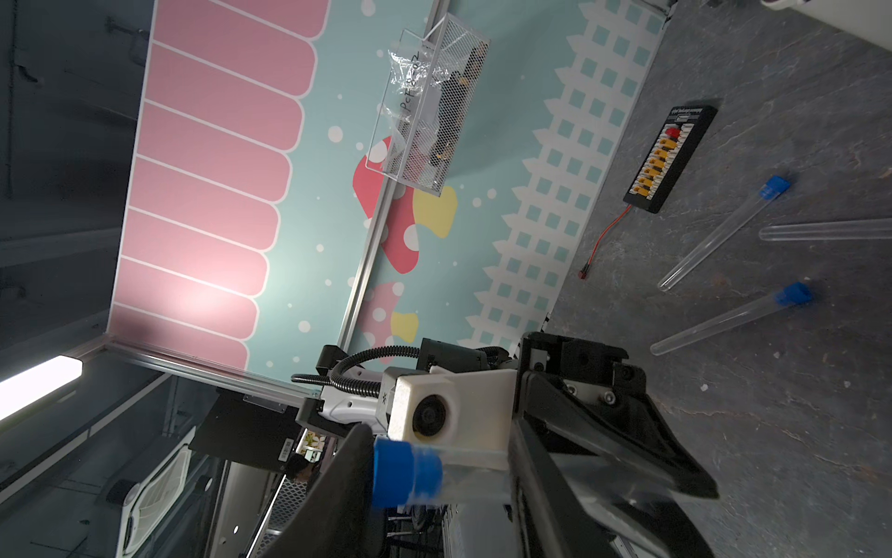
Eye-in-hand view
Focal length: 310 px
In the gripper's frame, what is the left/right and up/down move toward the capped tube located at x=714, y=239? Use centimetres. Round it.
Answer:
Right 32 centimetres and down 4 centimetres
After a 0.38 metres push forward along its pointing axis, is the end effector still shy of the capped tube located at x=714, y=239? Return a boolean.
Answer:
False
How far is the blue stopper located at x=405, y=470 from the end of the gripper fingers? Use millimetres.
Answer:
12 millimetres
